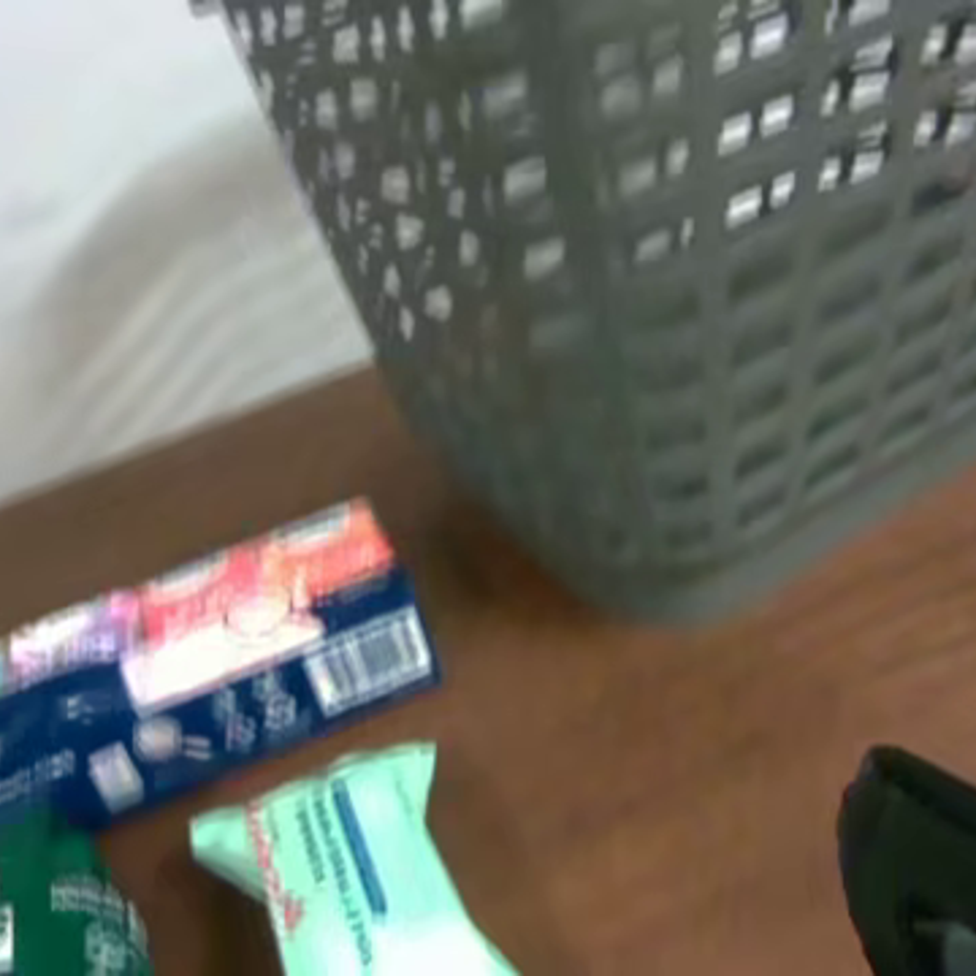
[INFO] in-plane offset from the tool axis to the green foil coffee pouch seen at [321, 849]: 1.1 inches left and 5.4 inches down
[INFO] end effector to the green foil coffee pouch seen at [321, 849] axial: 4.5 inches
